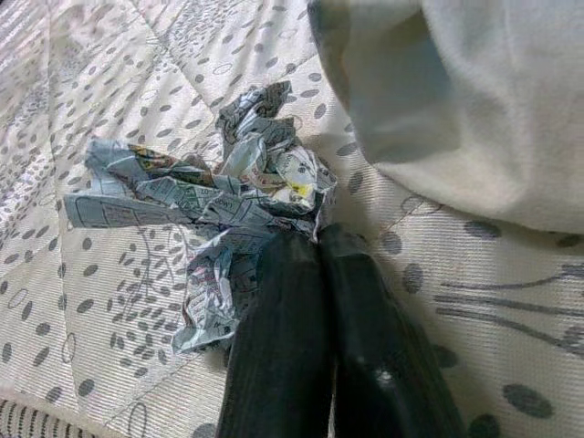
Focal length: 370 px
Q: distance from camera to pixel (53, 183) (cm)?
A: about 22.3cm
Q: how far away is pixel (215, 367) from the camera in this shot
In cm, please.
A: about 10.7cm
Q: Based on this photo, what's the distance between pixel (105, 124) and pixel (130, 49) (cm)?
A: about 8.4cm
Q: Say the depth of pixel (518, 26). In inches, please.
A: about 2.7in
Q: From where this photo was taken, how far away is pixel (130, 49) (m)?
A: about 0.283m
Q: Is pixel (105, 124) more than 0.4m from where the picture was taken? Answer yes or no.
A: no
